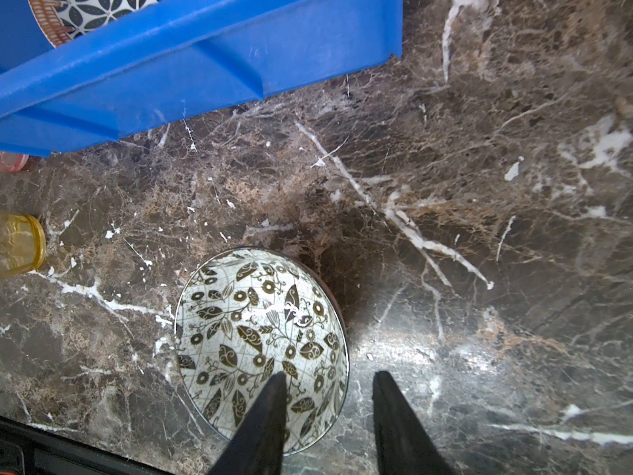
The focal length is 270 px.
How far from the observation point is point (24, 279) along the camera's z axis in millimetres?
331

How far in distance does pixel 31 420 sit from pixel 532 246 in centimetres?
55.0

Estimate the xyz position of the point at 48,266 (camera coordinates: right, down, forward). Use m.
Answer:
(-0.299, 0.031, 0.315)

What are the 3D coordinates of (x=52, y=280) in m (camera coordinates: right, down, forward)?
(-0.293, 0.044, 0.314)

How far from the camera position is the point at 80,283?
299mm

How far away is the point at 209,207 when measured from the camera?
0.23 metres

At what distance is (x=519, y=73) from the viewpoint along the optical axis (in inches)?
5.97

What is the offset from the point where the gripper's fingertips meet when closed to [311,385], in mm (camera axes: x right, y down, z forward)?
(-7, 47, 92)

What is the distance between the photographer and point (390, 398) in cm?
7.8

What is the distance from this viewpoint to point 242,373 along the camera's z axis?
0.20 m

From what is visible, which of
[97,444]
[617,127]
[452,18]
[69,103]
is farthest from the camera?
[97,444]

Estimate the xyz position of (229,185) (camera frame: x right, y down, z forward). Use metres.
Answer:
(-0.072, -0.040, 0.227)

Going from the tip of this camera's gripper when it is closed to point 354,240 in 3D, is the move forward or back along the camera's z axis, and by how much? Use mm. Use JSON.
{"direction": "forward", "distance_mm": 98}

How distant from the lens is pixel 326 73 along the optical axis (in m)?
0.18

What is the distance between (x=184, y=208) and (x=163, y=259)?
52 millimetres

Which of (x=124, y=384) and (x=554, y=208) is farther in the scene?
(x=124, y=384)

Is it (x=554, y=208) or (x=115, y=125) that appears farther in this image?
(x=115, y=125)

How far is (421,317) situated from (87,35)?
233 millimetres

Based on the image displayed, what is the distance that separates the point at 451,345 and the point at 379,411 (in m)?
0.12

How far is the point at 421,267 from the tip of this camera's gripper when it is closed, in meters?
0.11

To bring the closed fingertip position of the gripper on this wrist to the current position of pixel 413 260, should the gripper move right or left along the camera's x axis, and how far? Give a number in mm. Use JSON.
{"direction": "right", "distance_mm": 63}

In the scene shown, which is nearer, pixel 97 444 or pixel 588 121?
pixel 588 121

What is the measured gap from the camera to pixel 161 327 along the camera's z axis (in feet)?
0.86

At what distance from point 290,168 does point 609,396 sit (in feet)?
0.79

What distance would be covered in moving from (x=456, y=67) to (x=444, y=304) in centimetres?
14.3

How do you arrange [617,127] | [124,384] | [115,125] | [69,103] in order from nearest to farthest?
[617,127], [69,103], [115,125], [124,384]

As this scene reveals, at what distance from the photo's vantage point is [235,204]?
226 millimetres
